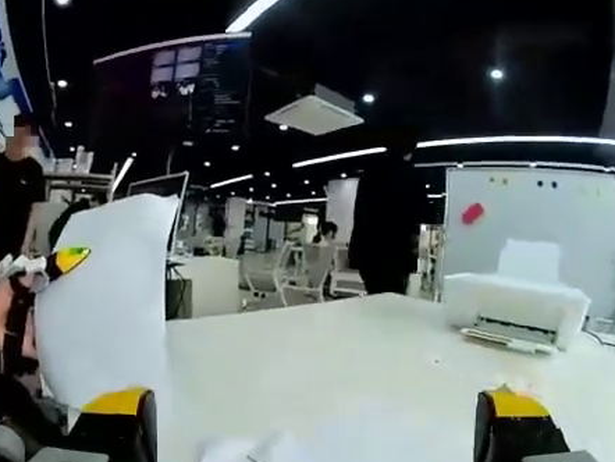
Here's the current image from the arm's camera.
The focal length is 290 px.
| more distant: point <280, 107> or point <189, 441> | Point <280, 107> |
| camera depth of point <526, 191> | 99.3 centimeters |
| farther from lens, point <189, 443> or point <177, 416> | Point <177, 416> |
